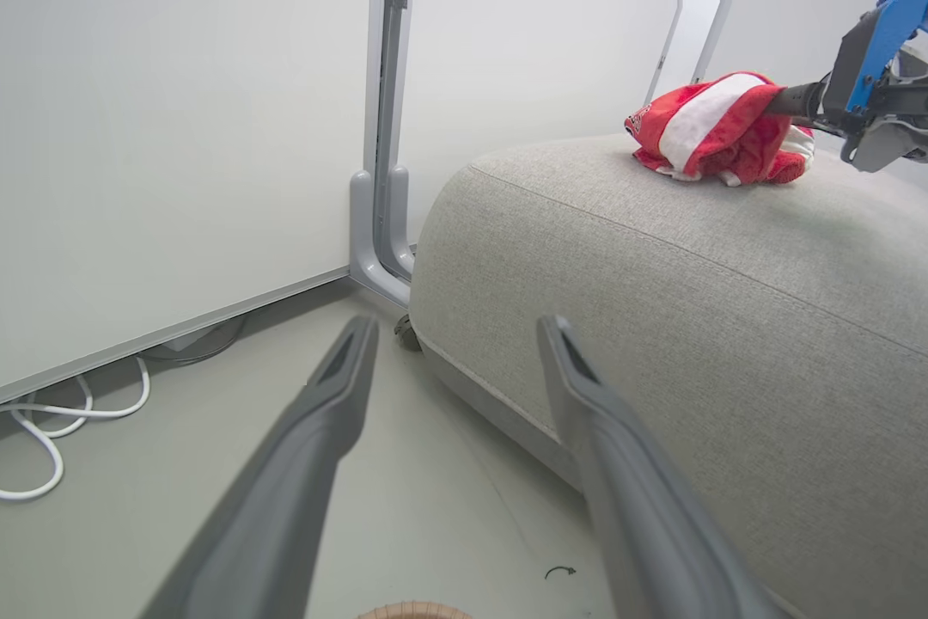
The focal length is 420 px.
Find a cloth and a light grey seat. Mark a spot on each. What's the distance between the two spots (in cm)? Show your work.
Cloth: pixel (702, 130), depth ≈ 35.3 cm
Light grey seat: pixel (794, 312), depth ≈ 27.5 cm
Gap across the image ≈ 15.4 cm
Depth gap = 35.3 − 27.5 = 7.8 cm
Straight-line distance = √(gap across the image² + depth gap²) = √(15.4² + 7.8²) = 17.3 cm
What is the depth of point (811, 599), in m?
0.29
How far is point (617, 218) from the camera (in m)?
0.35
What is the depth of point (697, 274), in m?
0.31
